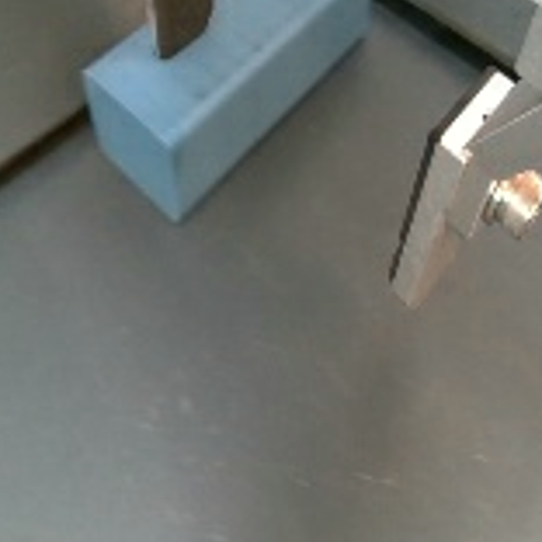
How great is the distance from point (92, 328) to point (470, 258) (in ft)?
0.363

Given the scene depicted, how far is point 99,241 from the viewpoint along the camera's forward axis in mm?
164

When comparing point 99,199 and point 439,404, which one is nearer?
point 439,404

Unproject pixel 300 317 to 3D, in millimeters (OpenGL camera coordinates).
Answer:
(8, -10, -153)

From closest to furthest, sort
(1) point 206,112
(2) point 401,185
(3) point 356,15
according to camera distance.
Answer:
(1) point 206,112 < (2) point 401,185 < (3) point 356,15

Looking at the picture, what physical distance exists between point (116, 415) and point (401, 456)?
71mm

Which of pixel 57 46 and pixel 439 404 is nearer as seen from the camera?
pixel 439 404

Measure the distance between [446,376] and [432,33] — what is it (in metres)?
0.117

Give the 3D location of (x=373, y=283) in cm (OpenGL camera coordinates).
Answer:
(2.9, -0.3, -15.9)

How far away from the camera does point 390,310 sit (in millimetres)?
155

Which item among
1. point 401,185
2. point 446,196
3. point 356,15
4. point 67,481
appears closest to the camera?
point 446,196

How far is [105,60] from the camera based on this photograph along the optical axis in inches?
6.53

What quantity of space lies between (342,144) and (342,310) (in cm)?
5.2

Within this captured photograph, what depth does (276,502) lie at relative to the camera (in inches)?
5.08

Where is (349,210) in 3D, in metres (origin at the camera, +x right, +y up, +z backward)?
(0.024, 0.014, -0.172)

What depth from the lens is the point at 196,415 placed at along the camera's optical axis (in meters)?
0.139

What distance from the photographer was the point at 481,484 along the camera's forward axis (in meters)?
0.132

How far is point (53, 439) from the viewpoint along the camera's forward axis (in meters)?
0.135

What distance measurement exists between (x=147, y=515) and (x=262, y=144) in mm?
99

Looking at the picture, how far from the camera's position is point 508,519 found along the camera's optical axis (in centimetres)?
12.8

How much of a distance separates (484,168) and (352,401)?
0.058 m

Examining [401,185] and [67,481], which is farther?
[401,185]

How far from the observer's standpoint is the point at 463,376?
0.477ft
